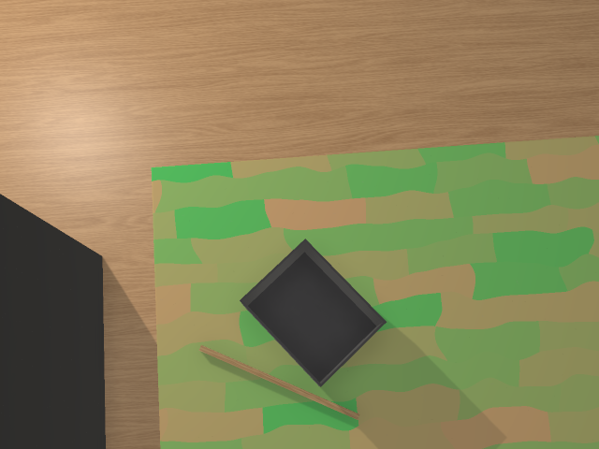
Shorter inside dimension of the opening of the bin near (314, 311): 4.6 inches
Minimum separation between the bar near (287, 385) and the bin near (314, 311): 0.5 inches
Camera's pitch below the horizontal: 78°
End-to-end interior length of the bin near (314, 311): 6.0 inches
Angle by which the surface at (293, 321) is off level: 0°
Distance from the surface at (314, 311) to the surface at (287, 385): 4.5 inches
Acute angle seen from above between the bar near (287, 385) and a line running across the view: 23°
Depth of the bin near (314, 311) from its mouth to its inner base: 3.3 inches
